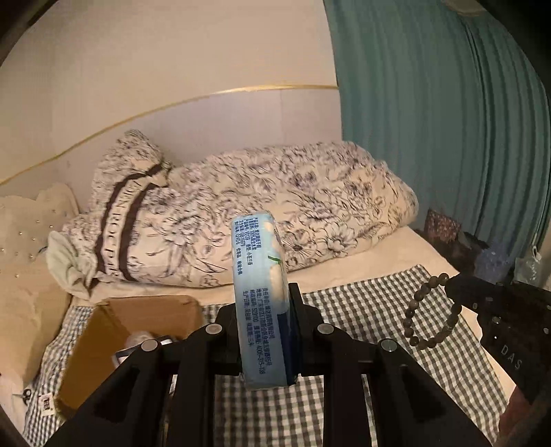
Input: If one arm comes in from the left edge of the photo and another from the right, which arm is nearer to the cardboard box located at (159, 315), right or left?
Output: left
Input: Which way does the cardboard box located at (159, 315) travel if it's shoved outward, away from the photo's middle, right or left?
Output: left
